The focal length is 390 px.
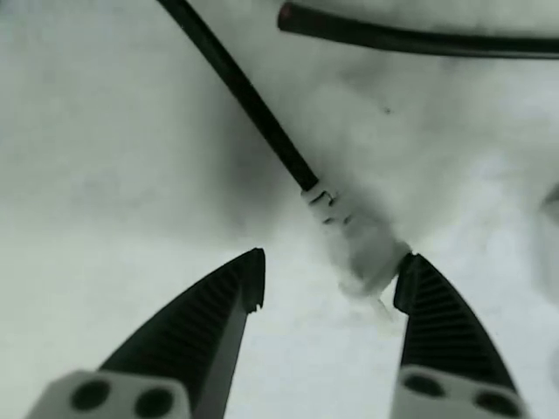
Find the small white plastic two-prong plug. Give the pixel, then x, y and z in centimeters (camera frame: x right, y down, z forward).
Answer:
(366, 251), at (2.6, 1.4, 13.0)

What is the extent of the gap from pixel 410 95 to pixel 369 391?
11.9 cm

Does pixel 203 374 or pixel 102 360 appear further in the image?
pixel 102 360

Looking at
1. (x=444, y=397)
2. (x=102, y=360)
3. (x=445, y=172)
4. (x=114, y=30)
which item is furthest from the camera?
(x=102, y=360)

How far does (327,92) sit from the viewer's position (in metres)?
0.110

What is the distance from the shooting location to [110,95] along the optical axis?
0.107m

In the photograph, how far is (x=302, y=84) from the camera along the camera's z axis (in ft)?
0.356

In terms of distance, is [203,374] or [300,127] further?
[300,127]

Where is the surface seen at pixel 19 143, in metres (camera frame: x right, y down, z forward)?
(-0.076, -0.019, 0.112)

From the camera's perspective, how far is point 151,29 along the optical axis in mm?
101

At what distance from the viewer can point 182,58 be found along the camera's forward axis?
10.4 cm

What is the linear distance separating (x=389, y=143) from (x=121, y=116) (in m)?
0.077

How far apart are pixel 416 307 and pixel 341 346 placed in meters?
0.058

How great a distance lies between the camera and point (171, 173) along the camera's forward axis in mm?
117

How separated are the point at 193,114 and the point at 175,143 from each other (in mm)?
10

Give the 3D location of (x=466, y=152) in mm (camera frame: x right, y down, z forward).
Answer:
(54, -17, 120)

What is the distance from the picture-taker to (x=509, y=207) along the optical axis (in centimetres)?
12.9

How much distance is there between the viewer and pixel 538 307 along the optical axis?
14.8cm
